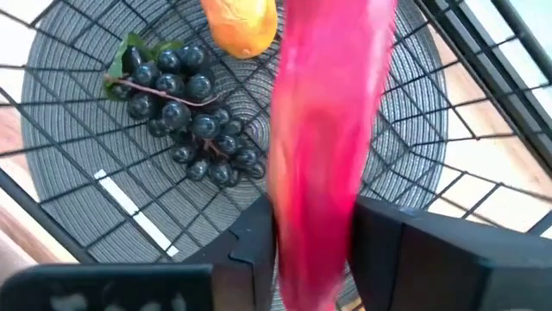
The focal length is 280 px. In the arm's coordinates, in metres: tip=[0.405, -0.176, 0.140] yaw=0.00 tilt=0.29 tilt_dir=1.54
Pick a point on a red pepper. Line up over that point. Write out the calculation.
Red pepper: at (328, 130)
Where the gripper would land: (308, 203)
Gap right in the picture ≈ 0.001 m
Gap up in the picture ≈ 0.028 m
Picture right, in the arm's axes = (cos(yaw), sin(yaw)) = (cos(0.00), sin(0.00)) = (1.000, 0.000)
Picture up, in the arm's axes = (-sin(yaw), cos(yaw)) = (0.000, 1.000)
Move = gap right × picture right + gap up × picture up = 0.001 × (1.000, 0.000) + 0.028 × (0.000, 1.000) = (0.001, 0.028) m
Target = tip + move = (0.405, -0.176) + (0.001, 0.028) = (0.406, -0.148) m
Length of the move = √(0.001² + 0.028²) = 0.028 m
Lined up already (within 0.02 m)? 0.028 ≥ 0.02, so no
